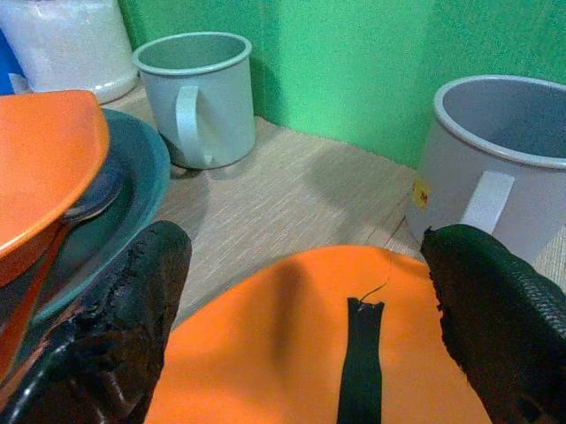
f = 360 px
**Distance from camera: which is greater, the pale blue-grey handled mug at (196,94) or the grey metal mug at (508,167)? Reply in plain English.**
Looks like the pale blue-grey handled mug.

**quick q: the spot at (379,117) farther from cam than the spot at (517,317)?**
yes

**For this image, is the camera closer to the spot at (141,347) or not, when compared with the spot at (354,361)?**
yes

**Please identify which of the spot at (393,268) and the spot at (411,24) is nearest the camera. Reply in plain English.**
I'd say the spot at (393,268).

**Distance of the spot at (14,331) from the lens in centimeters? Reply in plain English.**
13.9 cm from the camera.

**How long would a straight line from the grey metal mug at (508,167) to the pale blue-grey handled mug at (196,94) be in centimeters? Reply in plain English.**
Looks like 17.5 cm.

